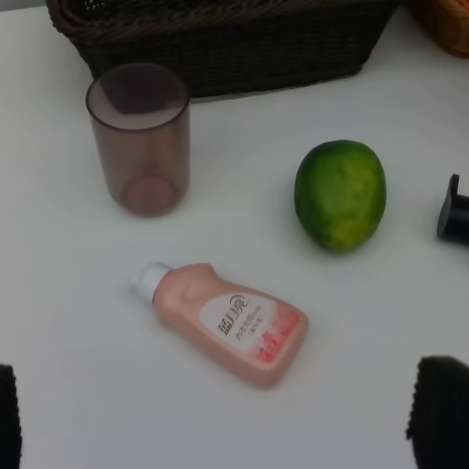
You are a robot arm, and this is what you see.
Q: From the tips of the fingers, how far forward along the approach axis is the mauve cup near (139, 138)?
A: about 27.9 centimeters
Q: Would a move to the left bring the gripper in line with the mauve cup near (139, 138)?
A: yes
